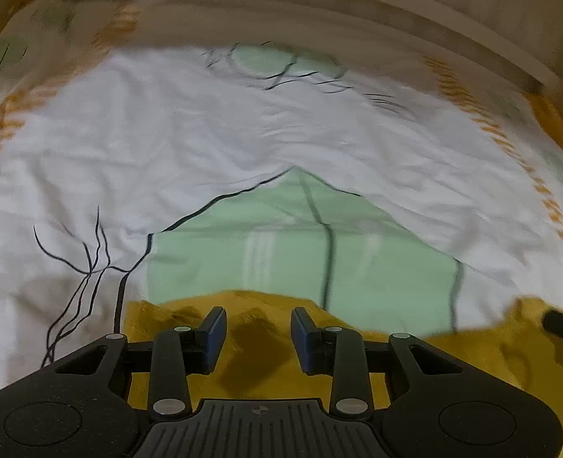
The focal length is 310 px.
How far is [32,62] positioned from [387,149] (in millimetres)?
601

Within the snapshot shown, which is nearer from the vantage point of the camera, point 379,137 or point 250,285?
point 250,285

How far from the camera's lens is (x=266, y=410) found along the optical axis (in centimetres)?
5.9

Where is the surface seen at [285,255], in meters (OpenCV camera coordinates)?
(0.002, 0.017, 0.193)

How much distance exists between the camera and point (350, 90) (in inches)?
16.15

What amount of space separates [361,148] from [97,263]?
0.273m

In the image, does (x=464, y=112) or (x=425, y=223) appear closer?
(x=425, y=223)

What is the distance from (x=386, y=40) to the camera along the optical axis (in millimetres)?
652

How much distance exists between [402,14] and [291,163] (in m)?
0.759

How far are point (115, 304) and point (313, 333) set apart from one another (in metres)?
0.122

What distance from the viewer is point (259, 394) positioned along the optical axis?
0.459ft

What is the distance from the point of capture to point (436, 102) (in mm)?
487

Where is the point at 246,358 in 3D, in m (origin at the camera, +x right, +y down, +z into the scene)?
(-0.018, 0.068, 0.153)

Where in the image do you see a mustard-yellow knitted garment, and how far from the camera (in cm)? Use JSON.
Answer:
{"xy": [478, 349], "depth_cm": 16.3}

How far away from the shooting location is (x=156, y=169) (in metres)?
0.248

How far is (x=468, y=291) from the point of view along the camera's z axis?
0.193 metres

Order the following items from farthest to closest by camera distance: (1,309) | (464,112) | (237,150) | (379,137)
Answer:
(464,112) > (379,137) > (237,150) > (1,309)

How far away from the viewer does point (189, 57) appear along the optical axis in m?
0.478
